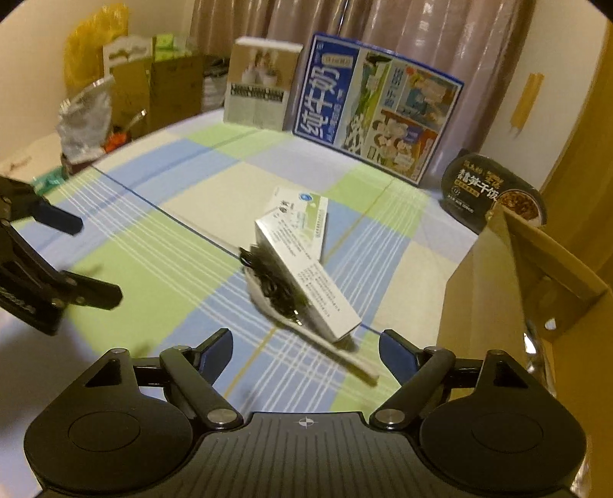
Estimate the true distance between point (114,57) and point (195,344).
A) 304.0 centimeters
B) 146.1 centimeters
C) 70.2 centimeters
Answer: B)
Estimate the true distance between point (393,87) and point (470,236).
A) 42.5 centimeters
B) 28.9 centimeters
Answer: B)
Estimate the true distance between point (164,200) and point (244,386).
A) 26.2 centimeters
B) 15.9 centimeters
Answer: A)
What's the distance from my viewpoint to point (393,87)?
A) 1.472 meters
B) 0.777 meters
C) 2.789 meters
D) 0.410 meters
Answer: D)
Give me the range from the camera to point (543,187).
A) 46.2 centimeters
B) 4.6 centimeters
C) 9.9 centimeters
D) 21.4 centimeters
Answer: A)
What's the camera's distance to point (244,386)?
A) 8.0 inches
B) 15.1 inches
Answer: A)
